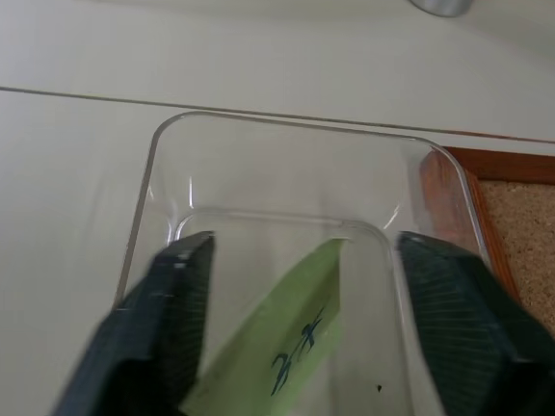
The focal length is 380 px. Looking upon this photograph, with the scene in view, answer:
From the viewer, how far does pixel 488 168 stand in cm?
20.6

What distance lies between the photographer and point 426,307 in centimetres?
8.7

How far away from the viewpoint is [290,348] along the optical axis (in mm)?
97

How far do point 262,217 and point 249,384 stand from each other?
0.10 meters

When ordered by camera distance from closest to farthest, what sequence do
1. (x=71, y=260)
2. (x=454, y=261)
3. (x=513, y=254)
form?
(x=454, y=261) → (x=71, y=260) → (x=513, y=254)

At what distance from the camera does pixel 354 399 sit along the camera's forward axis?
0.446 feet

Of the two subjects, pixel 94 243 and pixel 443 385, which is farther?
pixel 94 243

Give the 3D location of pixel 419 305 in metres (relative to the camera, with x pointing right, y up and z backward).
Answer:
(0.034, -0.023, -0.090)

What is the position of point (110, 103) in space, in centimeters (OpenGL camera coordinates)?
(-9.1, 5.7, -20.4)

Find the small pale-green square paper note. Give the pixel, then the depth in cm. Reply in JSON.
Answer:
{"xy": [279, 354], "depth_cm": 9.1}

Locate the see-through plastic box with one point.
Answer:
(279,167)

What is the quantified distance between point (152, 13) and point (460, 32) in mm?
230

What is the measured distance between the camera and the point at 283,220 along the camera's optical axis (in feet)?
0.57

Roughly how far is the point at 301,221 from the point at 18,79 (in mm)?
174

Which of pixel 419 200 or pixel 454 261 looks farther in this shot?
pixel 419 200

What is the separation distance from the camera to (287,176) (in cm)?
18.6

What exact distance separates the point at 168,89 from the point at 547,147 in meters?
0.23

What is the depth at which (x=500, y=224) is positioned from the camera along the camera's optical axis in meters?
0.18

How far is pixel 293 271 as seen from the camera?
11.1 cm
